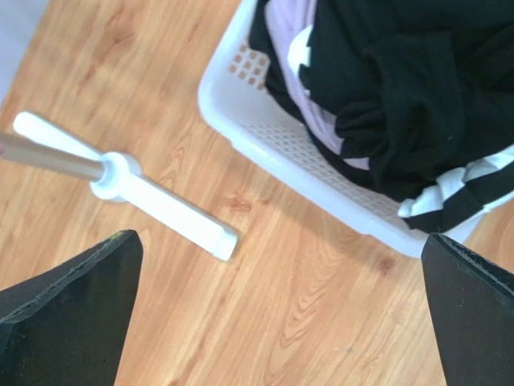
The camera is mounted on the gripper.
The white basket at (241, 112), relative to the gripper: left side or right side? left
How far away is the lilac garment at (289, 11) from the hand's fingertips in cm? around 30.1 centimeters
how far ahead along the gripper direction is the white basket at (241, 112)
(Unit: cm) around 27.0 centimeters
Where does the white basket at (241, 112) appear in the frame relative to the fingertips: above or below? above
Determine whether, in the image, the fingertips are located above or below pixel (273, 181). below
